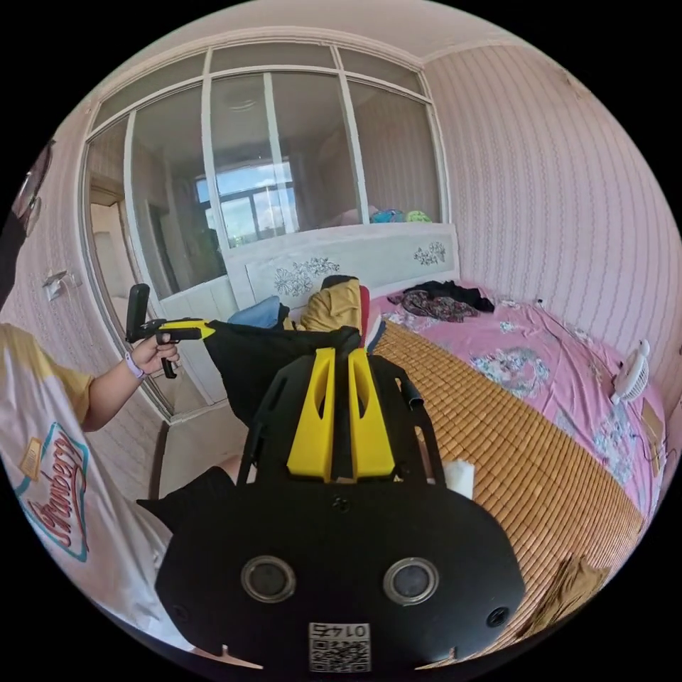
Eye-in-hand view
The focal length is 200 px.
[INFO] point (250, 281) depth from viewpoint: 1046 millimeters.
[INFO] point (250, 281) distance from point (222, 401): 1089 millimeters.
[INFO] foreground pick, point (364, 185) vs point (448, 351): Point (448, 351).
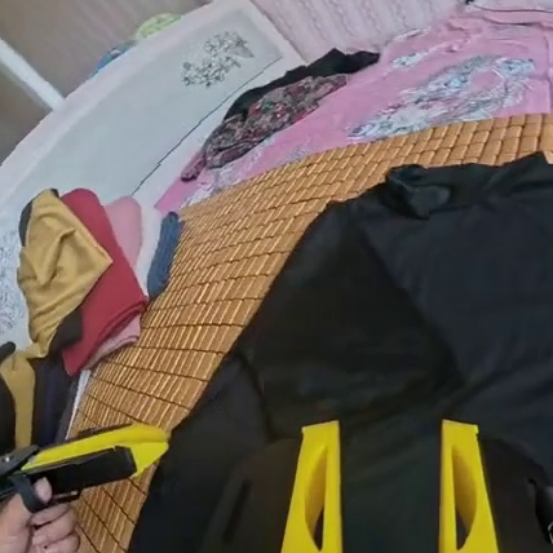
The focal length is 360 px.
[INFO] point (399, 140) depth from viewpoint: 602 millimeters.
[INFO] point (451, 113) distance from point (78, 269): 723 millimeters.
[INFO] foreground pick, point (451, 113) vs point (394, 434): Point (394, 434).
